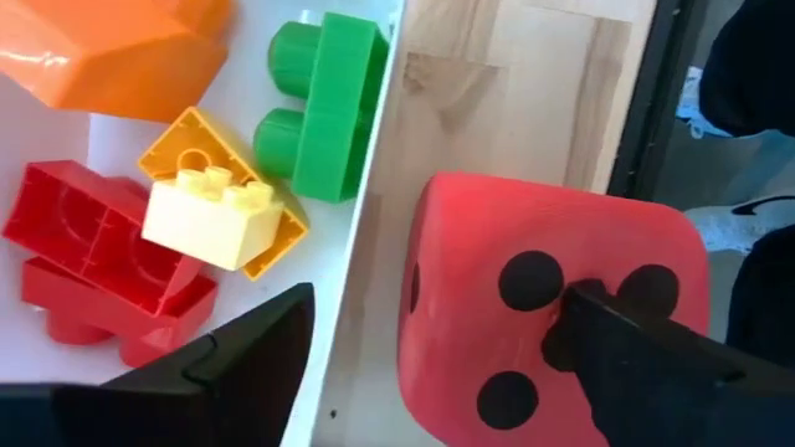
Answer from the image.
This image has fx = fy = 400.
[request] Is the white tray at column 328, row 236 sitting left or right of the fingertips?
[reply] Left, judging by the image.
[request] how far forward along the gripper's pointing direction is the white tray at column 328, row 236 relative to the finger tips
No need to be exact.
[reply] 7 cm more.
